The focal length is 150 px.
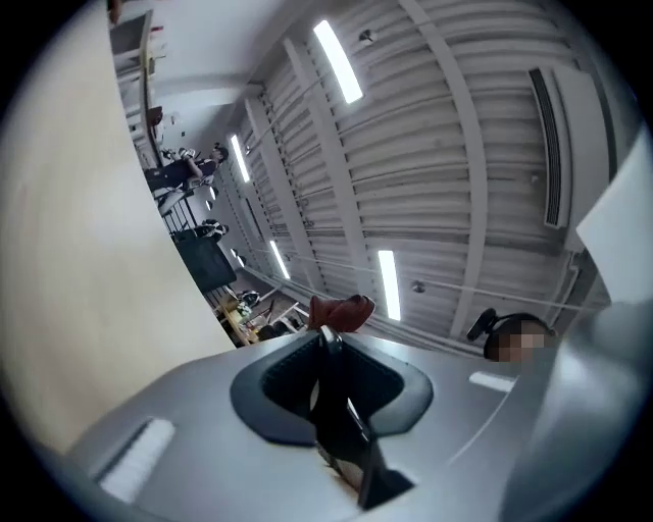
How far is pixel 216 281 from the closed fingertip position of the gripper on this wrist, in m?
1.233

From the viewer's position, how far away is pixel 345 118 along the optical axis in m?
1.776

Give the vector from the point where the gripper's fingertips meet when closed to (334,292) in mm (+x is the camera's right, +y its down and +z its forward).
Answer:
(249, 894, 4054)

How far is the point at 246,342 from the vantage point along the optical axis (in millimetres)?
1117

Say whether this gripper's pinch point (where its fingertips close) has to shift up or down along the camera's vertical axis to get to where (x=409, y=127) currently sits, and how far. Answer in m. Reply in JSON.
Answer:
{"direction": "up", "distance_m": 1.597}

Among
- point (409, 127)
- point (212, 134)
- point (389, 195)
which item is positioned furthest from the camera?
point (212, 134)

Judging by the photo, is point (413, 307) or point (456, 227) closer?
point (456, 227)

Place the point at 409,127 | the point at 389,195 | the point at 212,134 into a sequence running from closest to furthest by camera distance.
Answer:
the point at 409,127 < the point at 389,195 < the point at 212,134

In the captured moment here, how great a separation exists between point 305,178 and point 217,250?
241.1 cm

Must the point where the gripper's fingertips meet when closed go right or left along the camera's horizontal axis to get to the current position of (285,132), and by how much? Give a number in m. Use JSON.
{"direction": "left", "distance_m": 0.816}

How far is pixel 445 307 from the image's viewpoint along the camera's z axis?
210.4 centimetres

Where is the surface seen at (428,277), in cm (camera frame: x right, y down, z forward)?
(163.7, 31.8, 216.3)

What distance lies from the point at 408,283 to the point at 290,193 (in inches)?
121.18

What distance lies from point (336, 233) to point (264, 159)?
2.280m

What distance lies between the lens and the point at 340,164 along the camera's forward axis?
6.984 feet

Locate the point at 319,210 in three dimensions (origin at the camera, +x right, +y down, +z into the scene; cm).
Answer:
(-10.2, -98.1, 309.5)

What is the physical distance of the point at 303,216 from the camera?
3.557 meters

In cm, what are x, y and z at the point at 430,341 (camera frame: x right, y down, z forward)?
(172.2, 136.6, 204.6)

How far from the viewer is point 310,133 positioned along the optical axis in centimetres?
225.4

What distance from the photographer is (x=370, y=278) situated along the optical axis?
9.803 ft

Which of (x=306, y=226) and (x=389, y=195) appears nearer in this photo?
(x=389, y=195)

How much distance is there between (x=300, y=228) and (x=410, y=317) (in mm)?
3124

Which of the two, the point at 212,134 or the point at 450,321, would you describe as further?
the point at 212,134

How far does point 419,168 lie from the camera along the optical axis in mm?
1550

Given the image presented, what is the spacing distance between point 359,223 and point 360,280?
109.3 centimetres

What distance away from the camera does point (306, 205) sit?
3279mm

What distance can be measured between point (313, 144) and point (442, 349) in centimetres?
405.2
